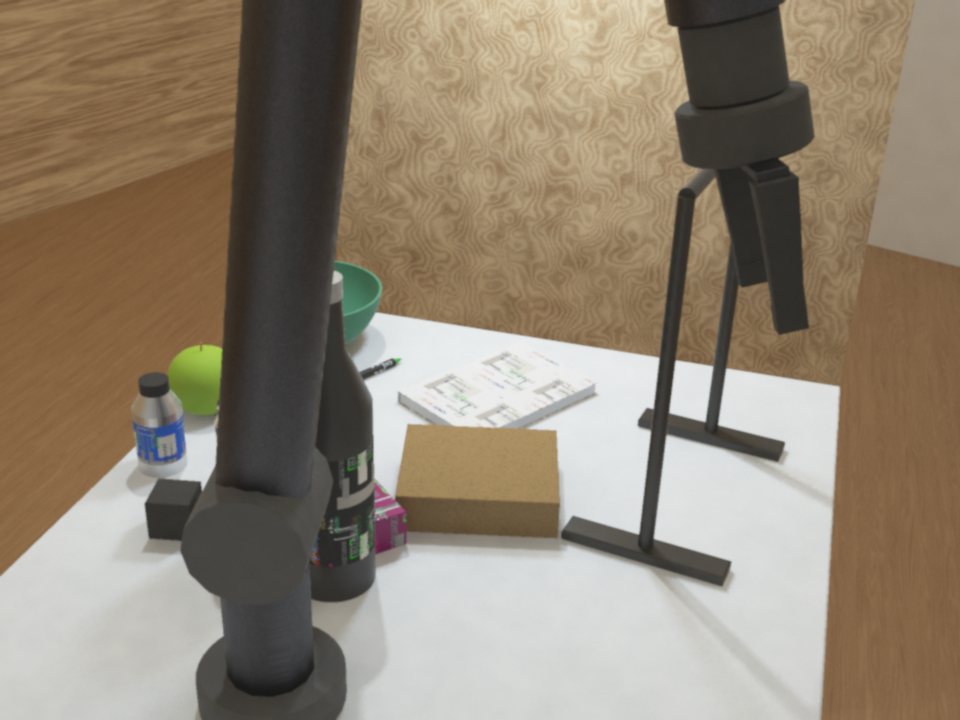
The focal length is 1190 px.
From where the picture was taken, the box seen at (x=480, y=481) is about 116.3 cm away.
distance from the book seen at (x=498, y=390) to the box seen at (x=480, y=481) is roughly 22.9 cm
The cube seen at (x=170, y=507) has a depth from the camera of 111.4 cm.
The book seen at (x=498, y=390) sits 137.4 cm from the camera.
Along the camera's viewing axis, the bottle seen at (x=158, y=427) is 119.8 cm out.
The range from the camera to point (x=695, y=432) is 131.3 cm.
